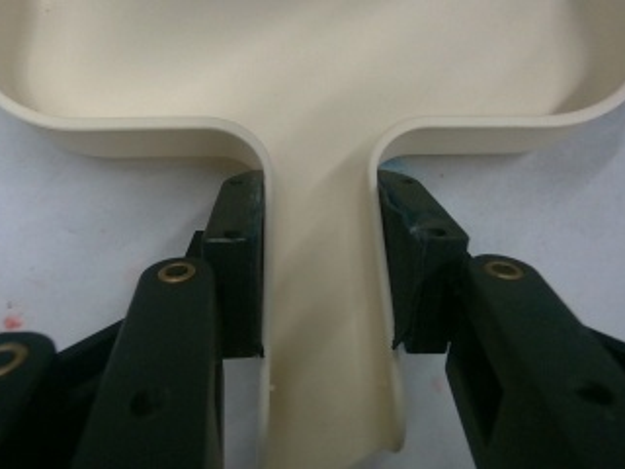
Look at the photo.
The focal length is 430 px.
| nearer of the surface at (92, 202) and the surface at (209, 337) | The surface at (209, 337). |
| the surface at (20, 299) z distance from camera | 10.9 centimetres. |
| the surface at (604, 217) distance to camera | 12.5 centimetres. |
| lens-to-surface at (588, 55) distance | 12.5 centimetres. |
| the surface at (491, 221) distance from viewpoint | 12.3 centimetres. |
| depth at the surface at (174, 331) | 6.0 centimetres. |
